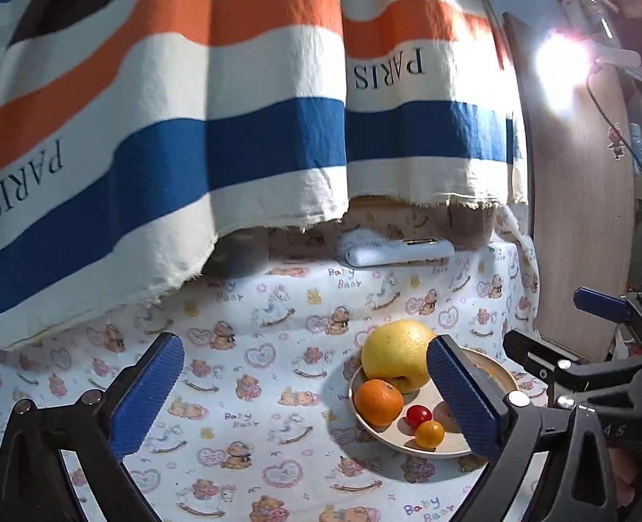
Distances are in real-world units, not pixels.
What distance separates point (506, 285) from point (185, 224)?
452 mm

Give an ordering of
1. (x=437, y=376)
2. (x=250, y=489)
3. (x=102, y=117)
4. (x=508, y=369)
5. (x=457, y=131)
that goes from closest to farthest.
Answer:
(x=437, y=376)
(x=102, y=117)
(x=250, y=489)
(x=457, y=131)
(x=508, y=369)

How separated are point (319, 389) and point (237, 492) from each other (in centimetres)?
16.7

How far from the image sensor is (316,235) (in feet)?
1.372

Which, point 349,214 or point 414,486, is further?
point 349,214

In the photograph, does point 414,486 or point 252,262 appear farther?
point 252,262

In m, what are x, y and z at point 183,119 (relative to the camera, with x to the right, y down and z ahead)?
(-0.098, -0.102, 0.173)

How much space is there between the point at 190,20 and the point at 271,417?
1.305 feet

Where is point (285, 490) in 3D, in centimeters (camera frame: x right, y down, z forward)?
(-2.6, 19.4, 18.7)

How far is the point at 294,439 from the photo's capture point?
25.0 cm

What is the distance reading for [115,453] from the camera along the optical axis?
4.7 cm

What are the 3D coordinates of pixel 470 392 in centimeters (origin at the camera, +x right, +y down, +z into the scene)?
(4.5, 3.9, 7.2)

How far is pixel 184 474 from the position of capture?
19.0cm

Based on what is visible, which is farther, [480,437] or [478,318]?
[478,318]

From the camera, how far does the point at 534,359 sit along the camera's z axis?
11.6cm

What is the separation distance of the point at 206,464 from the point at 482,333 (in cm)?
39.7

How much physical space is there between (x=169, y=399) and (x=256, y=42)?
1.284 feet

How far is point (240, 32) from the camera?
20.1cm

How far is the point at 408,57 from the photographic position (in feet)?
0.850

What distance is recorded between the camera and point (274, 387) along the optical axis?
1.047 feet

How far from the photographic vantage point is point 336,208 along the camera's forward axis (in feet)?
0.847

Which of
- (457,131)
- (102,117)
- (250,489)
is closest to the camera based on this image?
(102,117)

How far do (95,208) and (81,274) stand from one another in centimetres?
6.1
